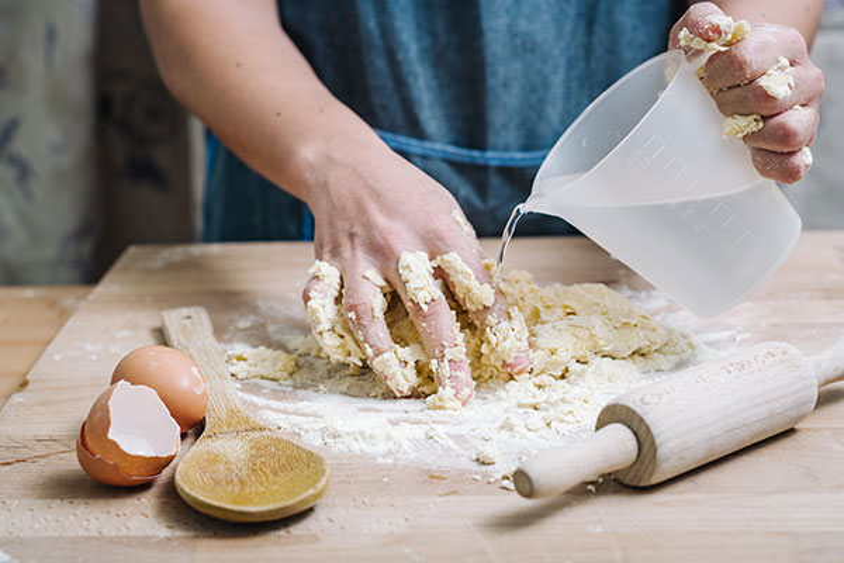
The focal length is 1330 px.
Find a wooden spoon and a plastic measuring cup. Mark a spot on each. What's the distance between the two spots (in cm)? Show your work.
Wooden spoon: at (238, 442), depth: about 71.6 cm
Plastic measuring cup: at (667, 189), depth: about 76.6 cm
Difference in the image plane: about 27.8 cm
Depth difference = 76.6 - 71.6 = 5.0 cm
Distance = sqrt(difference in the image plane^2 + depth difference^2) = sqrt(27.8^2 + 5.0^2) = 28.2 cm
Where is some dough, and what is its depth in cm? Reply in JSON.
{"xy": [497, 342], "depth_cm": 80.2}
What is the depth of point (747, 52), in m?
0.753
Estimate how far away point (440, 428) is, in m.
0.752
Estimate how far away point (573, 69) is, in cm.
103.3
